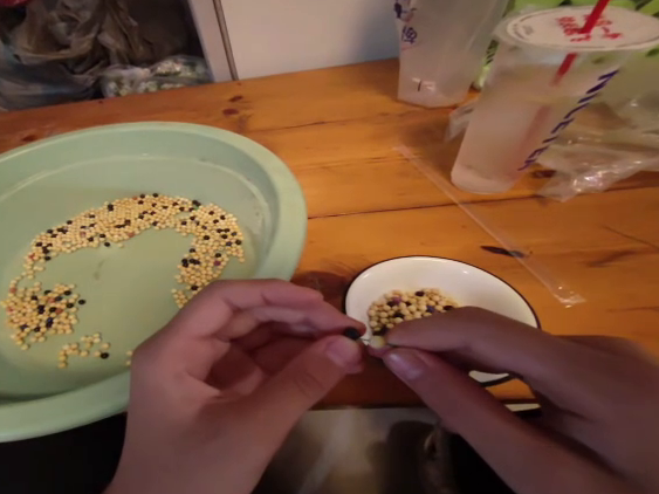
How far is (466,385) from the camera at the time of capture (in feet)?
0.43

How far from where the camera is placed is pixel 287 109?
0.53 meters

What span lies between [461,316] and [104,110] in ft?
2.21

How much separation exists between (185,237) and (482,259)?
26.9 centimetres

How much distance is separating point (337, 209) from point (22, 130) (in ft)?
1.87

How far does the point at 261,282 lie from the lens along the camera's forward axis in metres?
0.14

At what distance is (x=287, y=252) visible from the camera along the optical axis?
0.22m

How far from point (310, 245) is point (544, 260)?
0.629ft

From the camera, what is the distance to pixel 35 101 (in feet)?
3.72

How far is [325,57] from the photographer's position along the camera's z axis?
61.8cm

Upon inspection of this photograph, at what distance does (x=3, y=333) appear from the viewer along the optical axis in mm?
273

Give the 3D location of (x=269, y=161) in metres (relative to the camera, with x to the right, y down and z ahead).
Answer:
(-0.047, -0.089, 0.285)

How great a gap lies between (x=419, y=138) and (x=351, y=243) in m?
0.22

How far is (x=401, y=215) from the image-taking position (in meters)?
0.38

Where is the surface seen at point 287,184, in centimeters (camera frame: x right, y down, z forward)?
(-3.1, -6.0, 26.5)

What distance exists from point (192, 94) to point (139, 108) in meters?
0.10

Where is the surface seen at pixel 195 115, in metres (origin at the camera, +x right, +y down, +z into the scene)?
(-0.205, -0.271, 0.531)

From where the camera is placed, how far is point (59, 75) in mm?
945
